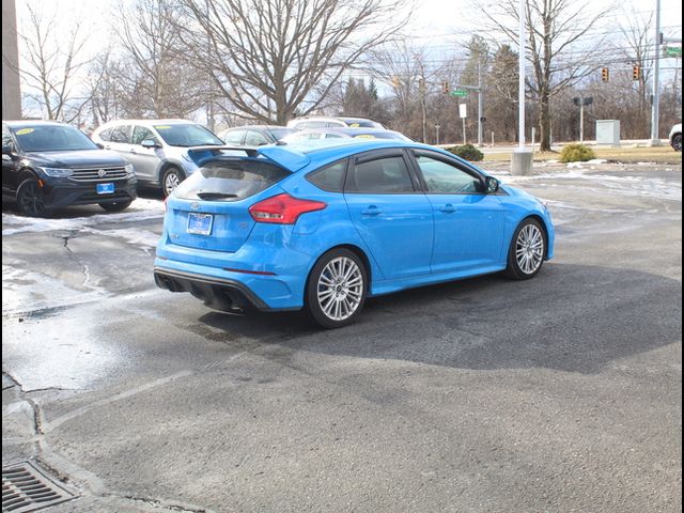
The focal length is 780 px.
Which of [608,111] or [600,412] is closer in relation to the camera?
[600,412]

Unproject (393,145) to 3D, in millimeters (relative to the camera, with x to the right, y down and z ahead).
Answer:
(494, -1054, 7477)

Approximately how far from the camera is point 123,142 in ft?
57.8

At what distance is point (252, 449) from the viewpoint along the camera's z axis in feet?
13.9

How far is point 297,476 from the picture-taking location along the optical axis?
3922 millimetres

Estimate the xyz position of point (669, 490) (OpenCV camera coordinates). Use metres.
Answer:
(1.54, 1.10, 3.70)

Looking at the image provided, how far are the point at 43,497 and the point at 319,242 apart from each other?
321 centimetres

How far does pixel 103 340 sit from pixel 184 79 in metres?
33.5

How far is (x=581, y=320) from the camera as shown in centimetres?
680

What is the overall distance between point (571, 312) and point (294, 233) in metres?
2.65

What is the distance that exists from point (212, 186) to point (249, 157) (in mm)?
411

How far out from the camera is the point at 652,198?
690 inches

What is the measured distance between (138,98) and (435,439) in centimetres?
4021

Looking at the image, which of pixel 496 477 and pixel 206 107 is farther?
pixel 206 107

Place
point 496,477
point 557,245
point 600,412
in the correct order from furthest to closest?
point 557,245
point 600,412
point 496,477

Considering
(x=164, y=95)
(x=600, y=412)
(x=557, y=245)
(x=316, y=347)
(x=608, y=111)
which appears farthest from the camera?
(x=608, y=111)

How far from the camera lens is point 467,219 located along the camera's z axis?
7750 millimetres

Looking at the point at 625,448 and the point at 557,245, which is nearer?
the point at 625,448

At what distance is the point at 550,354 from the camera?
5.82m

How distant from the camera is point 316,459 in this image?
13.5 ft

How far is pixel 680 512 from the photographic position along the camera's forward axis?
11.5ft

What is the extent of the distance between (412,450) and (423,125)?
71983 mm

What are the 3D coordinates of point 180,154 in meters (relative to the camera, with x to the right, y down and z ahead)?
(-3.34, -2.10, 16.17)
